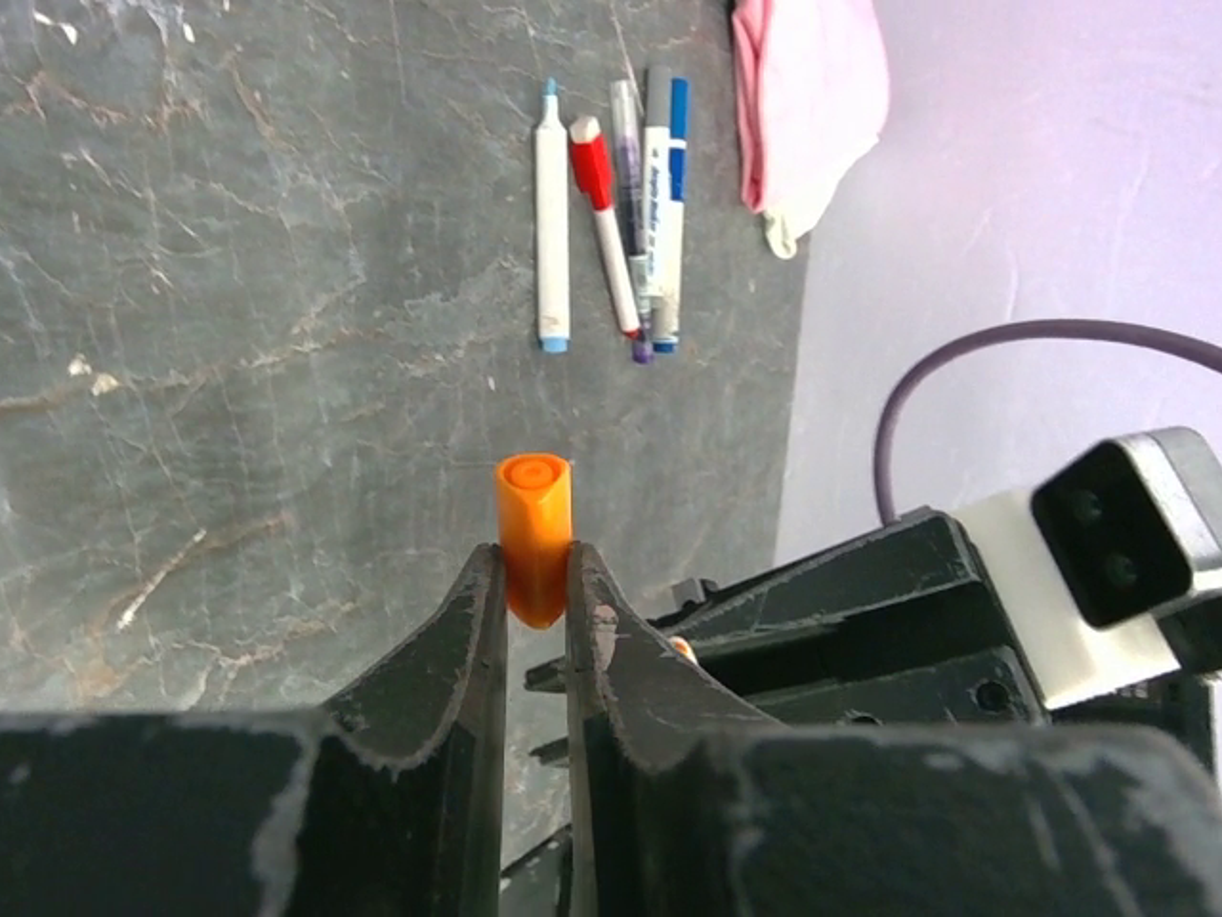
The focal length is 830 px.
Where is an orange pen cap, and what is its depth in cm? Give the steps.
Pixel: (535, 535)
Endpoints: (501, 542), (572, 540)
Size in pixels = √((572 − 501)² + (542 − 540)²) = 71 px
Actual size ≈ 1.2 cm
Distance = focal length × actual size / size in pixels = 830 × 1.2 / 71 = 14.0 cm
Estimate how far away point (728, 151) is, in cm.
53.5
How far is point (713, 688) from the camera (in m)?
0.082
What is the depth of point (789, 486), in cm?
76.7
